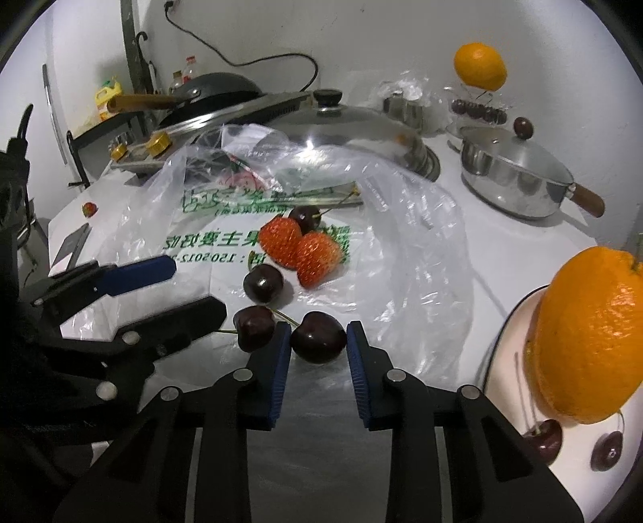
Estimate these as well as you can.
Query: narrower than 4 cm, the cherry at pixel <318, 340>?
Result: yep
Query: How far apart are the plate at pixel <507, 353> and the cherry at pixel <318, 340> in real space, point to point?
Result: 10.7 cm
